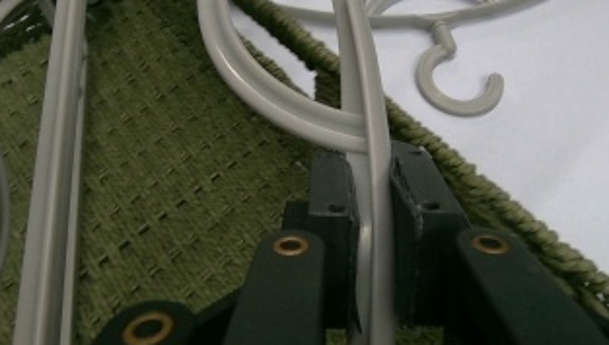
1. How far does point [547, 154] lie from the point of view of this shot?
281mm
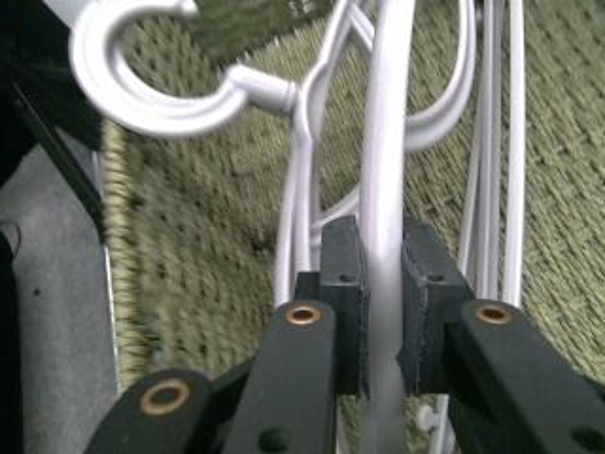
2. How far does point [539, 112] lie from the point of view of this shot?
215mm
